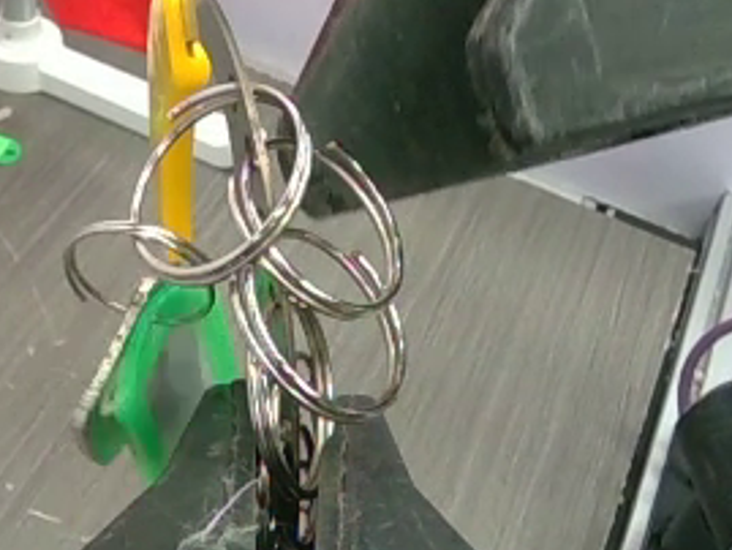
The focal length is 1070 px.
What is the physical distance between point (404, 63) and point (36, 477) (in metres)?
0.452

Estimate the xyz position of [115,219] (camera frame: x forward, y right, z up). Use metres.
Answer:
(0.662, -0.157, 0.035)

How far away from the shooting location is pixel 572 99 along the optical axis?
0.352 feet

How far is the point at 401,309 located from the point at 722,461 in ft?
0.769

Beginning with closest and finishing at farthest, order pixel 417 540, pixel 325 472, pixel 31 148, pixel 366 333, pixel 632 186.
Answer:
pixel 417 540 < pixel 325 472 < pixel 366 333 < pixel 31 148 < pixel 632 186

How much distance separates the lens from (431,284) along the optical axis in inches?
26.55

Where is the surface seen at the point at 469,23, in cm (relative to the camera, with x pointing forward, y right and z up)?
(15.1, 1.4, 3.5)

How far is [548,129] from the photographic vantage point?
106mm

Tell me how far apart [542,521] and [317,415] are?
0.482 meters

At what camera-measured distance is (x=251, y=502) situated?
10.3cm

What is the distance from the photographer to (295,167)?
0.111 meters

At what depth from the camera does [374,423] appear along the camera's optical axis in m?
0.132

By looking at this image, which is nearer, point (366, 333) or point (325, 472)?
point (325, 472)

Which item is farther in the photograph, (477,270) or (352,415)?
(477,270)

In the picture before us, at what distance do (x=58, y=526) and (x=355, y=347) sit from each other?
0.655ft

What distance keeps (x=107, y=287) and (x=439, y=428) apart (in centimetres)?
21.1

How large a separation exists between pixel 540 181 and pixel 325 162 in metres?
0.669

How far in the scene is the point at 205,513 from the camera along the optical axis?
3.88 inches

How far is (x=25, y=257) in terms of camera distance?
630 millimetres

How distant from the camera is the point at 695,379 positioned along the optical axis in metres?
0.655

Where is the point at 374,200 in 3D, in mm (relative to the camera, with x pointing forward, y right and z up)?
(124, 1, 9)

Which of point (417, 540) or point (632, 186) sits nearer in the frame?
point (417, 540)

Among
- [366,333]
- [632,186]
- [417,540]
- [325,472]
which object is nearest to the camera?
[417,540]
